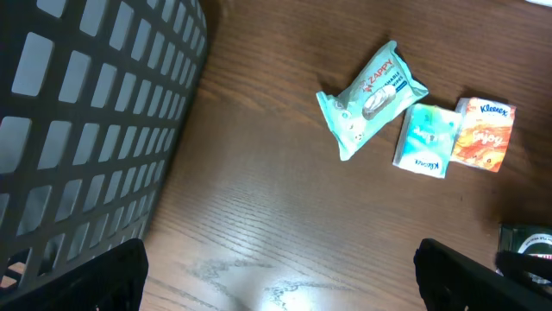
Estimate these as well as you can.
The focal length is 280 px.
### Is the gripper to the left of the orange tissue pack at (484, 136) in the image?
Yes.

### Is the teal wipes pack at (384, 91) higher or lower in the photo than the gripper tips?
Higher.

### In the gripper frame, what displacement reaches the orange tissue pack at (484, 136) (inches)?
Right by 8.7 in, down by 1.6 in and forward by 8.1 in.

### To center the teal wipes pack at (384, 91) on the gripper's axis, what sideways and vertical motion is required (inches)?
Right by 4.4 in and up by 0.2 in.

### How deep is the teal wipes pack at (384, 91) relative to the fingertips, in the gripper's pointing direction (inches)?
8.9 in.

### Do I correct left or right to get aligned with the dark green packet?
Right.

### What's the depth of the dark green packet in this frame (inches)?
12.0 in.

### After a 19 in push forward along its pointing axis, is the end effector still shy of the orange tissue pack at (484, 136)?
No.

